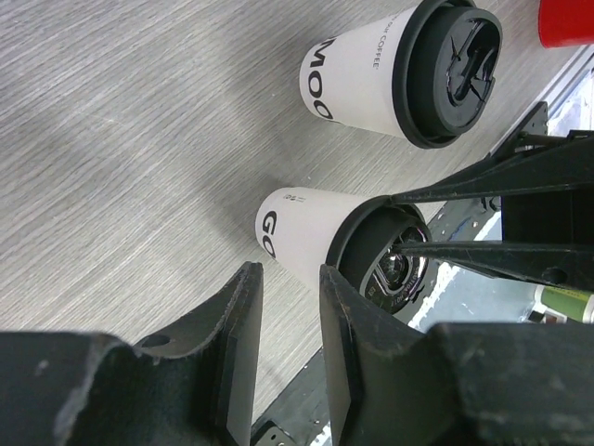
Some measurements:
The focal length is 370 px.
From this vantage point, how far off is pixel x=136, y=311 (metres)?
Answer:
The depth is 0.259 metres.
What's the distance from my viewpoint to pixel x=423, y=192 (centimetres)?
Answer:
It's 20.4 centimetres away.
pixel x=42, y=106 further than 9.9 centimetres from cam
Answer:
yes
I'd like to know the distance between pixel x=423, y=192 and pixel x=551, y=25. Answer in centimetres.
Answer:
Straight line: 47.8 centimetres.
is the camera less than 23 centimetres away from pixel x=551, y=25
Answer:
no
